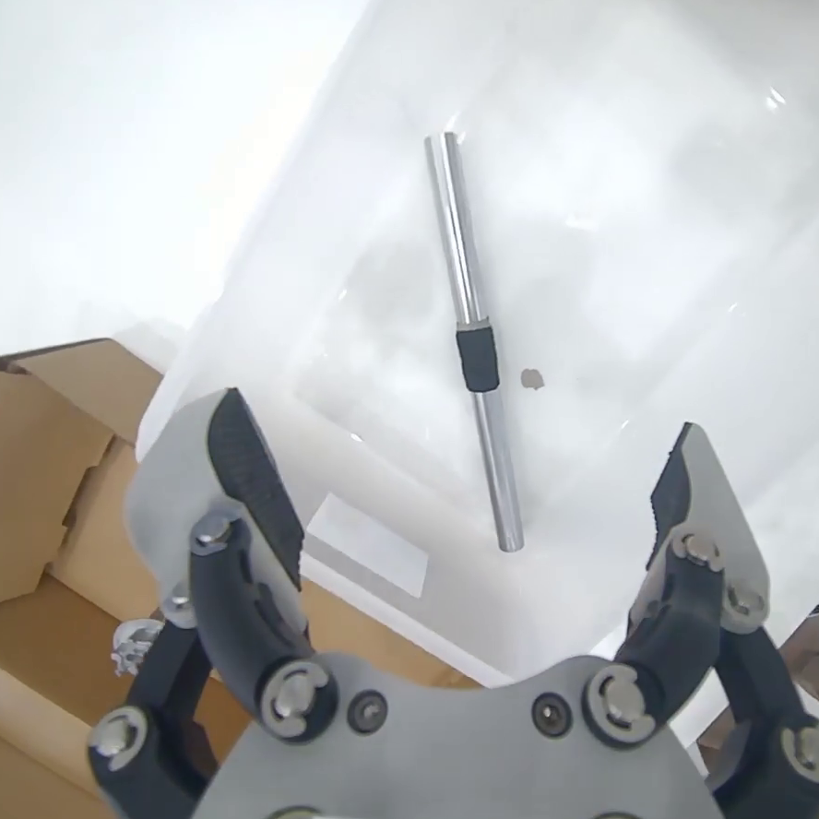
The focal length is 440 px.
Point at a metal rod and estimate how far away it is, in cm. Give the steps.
Pixel: (464, 286)
Edges: (439, 137), (514, 551)
Apparent size = sqrt((514 - 439)**2 + (551 - 137)**2) = 421 px
Real size ~ 22.5 cm
Distance from the camera = focal length * real size / apparent size = 440 * 22.5 / 421 = 23.5 cm
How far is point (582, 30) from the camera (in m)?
0.185
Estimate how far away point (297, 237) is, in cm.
22.2
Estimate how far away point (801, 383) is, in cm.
22.9
